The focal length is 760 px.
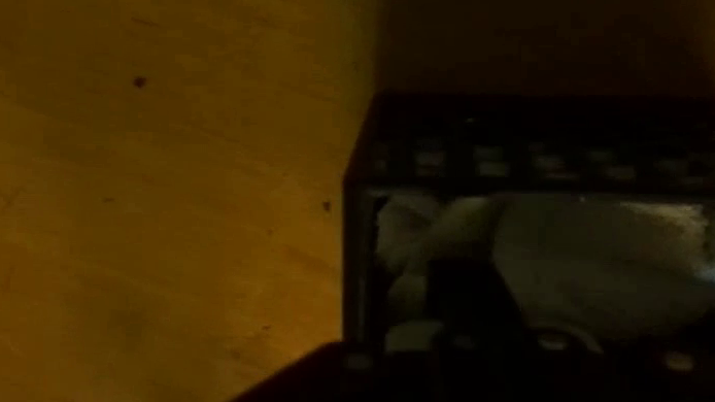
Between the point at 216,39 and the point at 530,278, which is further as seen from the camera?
the point at 216,39

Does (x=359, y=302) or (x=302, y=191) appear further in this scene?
(x=302, y=191)

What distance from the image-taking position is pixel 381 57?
0.301m

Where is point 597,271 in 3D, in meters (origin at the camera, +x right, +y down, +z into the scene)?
(0.056, 0.017, 0.181)

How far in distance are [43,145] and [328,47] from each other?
0.132 meters

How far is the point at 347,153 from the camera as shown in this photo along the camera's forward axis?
31.4 cm

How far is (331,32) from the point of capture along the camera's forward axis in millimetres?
300

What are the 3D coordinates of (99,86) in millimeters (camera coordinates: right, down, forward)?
(-109, -48, 315)

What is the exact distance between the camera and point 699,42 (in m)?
0.289

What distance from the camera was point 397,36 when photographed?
0.298 metres

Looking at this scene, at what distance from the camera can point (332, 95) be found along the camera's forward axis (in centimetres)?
30.8

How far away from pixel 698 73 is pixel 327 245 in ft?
0.529

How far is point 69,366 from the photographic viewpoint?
0.358 metres

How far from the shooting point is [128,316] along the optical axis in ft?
1.138

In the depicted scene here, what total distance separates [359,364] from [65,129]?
0.805 ft

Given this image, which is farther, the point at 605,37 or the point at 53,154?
the point at 53,154

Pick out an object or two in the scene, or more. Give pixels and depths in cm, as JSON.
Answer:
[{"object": "white towel", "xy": [590, 258], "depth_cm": 18.1}, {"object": "black basket", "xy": [642, 139], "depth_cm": 22.1}]

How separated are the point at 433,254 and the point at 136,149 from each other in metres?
0.180
